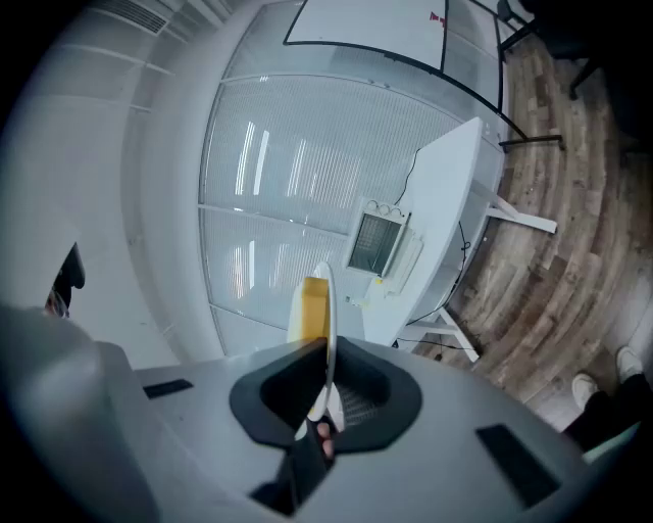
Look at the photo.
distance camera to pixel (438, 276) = 107.3 centimeters.
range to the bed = Bed not found.
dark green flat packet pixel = No dark green flat packet visible.
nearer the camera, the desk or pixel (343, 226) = The desk.
